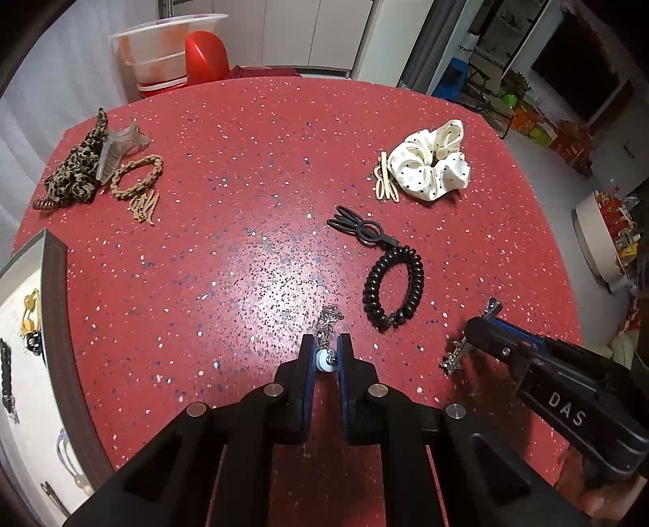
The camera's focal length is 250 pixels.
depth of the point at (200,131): 8.1 in
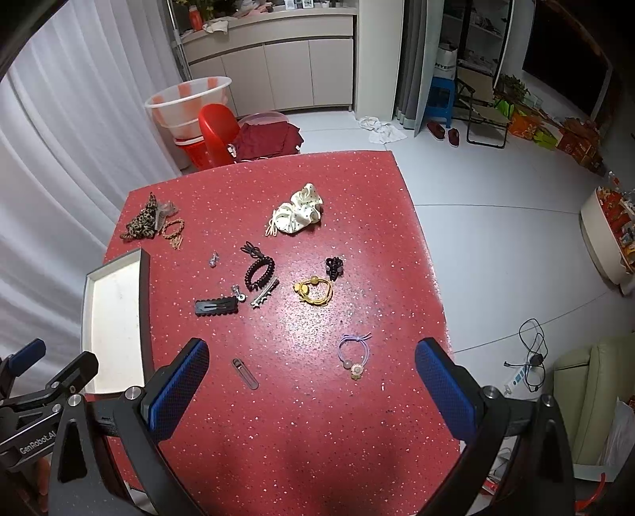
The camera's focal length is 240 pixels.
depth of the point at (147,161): 34.6 in
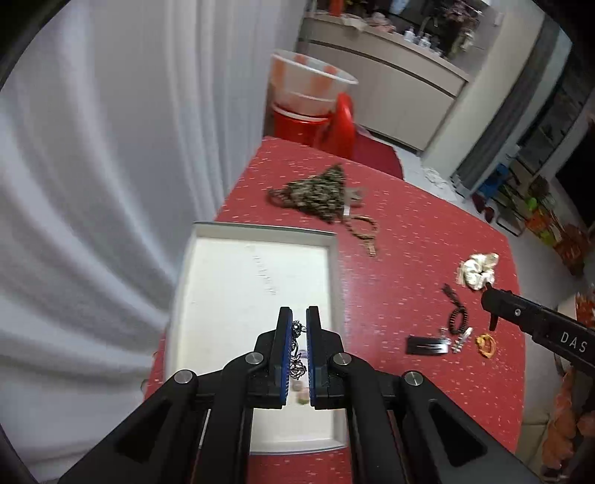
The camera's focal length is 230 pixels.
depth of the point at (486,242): 18.1 in
